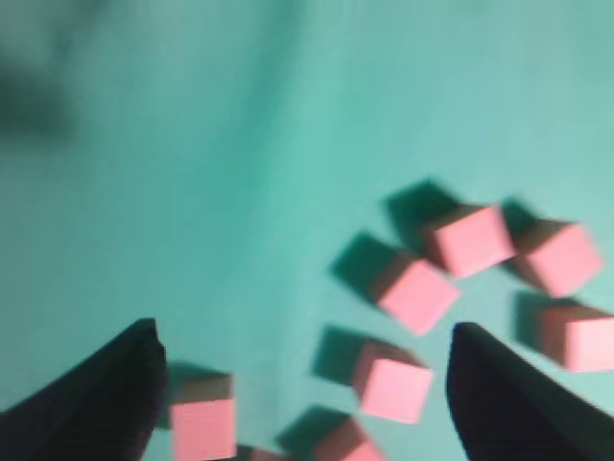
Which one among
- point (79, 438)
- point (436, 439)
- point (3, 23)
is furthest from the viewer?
point (436, 439)

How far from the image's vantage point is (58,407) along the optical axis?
78mm

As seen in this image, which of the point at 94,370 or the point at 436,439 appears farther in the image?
the point at 436,439

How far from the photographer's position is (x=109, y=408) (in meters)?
0.084

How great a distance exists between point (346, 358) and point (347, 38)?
0.584ft

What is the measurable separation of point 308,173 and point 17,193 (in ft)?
0.486

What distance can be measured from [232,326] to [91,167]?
111 millimetres

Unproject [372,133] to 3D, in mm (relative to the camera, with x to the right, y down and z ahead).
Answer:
(35, -44, 261)

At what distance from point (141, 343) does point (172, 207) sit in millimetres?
153

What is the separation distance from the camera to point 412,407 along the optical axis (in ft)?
0.809

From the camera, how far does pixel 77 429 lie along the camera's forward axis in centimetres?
7.4

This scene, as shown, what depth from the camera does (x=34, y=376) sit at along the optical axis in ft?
0.805

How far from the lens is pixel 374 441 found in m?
0.277

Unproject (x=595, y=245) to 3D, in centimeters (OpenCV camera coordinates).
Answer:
(17.2, 1.9, 28.5)

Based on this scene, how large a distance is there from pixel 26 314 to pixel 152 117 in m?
0.119

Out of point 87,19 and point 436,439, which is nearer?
point 87,19

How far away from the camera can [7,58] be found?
0.235m

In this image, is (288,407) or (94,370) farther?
(288,407)

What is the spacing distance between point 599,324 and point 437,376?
0.094 meters

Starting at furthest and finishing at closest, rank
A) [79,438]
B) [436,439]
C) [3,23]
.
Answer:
[436,439] → [3,23] → [79,438]

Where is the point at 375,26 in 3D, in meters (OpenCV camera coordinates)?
(0.036, -0.102, 0.258)

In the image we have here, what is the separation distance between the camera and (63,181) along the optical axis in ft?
0.791

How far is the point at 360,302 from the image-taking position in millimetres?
267
